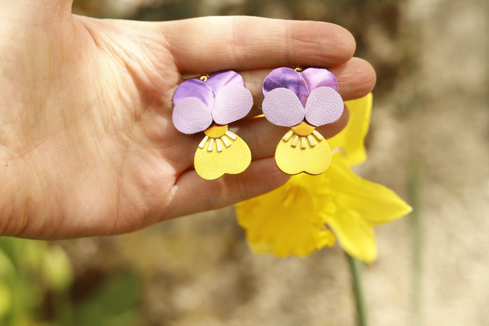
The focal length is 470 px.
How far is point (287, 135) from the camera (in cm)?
18.1
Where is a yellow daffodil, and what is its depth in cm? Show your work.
Location: (324, 202)
Endpoints: (253, 251), (365, 157)
Size in the image = sqrt((365 - 253)**2 + (251 - 157)**2) = 146 px
Real size ~ 5.9 cm
Depth = focal length * real size / size in the image = 470 * 5.9 / 146 = 19.0 cm
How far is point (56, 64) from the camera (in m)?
0.171
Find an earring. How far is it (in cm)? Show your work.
Location: (214, 121)
Endpoints: (207, 74), (222, 175)
Size in the image = sqrt((222 - 207)**2 + (175 - 74)**2) = 102 px
Real size ~ 4.0 cm
Depth = focal length * real size / size in the image = 470 * 4.0 / 102 = 18.4 cm
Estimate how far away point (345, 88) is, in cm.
17.8
